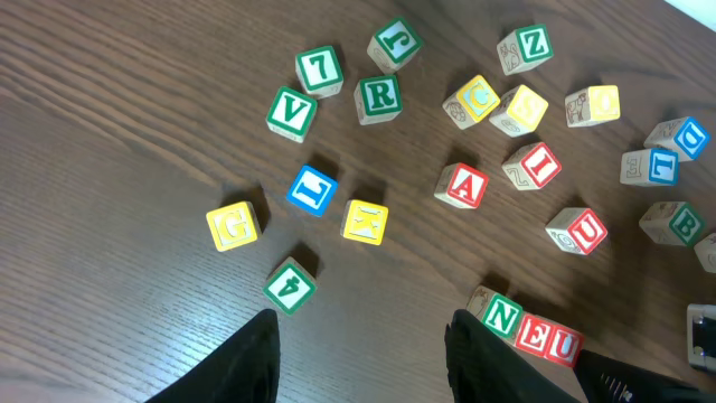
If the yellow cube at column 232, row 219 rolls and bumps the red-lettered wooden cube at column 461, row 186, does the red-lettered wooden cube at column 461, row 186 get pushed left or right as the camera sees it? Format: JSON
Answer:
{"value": "right"}
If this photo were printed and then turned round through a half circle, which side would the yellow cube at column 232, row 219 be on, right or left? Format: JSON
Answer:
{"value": "right"}
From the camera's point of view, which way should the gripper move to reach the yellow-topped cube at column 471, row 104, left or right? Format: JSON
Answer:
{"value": "right"}
